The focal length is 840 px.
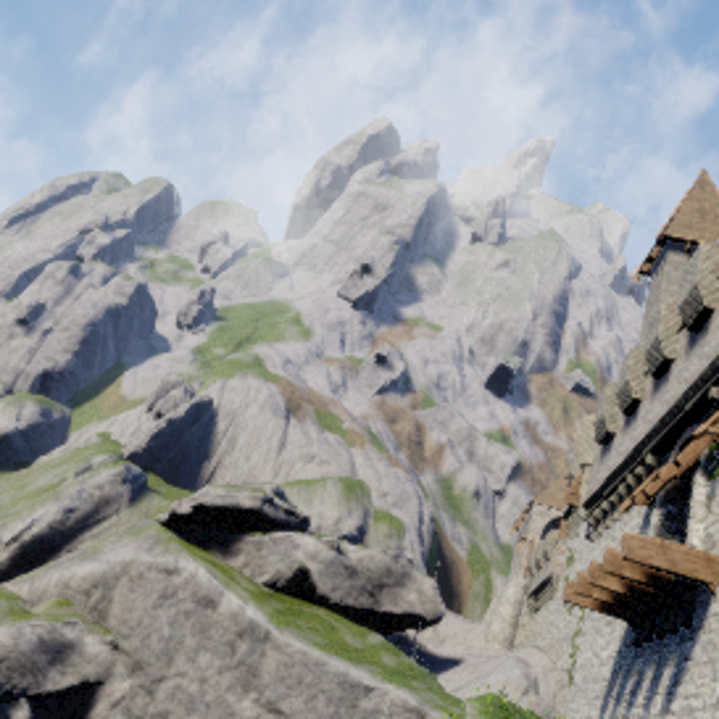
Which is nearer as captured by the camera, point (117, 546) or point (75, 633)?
point (75, 633)

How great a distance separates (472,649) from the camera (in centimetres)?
6655

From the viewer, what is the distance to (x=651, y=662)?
72.2 feet

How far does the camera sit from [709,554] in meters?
19.2

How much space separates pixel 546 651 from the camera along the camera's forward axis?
58093 millimetres

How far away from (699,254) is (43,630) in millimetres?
40619

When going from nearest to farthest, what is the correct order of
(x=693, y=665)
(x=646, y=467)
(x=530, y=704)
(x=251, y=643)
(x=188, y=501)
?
1. (x=693, y=665)
2. (x=646, y=467)
3. (x=251, y=643)
4. (x=530, y=704)
5. (x=188, y=501)

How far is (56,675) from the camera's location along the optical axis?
47.7 meters

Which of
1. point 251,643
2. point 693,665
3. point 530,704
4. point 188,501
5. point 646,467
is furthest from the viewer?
point 188,501

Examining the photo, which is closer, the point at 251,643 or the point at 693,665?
the point at 693,665

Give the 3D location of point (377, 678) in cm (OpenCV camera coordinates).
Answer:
(41, 1618, 4555)

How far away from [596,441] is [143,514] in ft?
144

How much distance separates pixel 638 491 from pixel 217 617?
30573 mm

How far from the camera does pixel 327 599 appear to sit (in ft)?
181

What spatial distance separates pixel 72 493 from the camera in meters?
62.9

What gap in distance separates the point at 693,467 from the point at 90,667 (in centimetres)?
3802

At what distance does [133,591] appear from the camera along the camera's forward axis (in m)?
51.0

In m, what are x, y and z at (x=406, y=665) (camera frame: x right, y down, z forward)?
(2.11, 17.36, 51.25)

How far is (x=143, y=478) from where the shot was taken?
6934cm

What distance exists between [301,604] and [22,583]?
1848 centimetres

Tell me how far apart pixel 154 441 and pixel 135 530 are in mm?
18540

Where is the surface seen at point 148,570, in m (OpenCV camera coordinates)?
(-13.26, 12.81, 51.28)
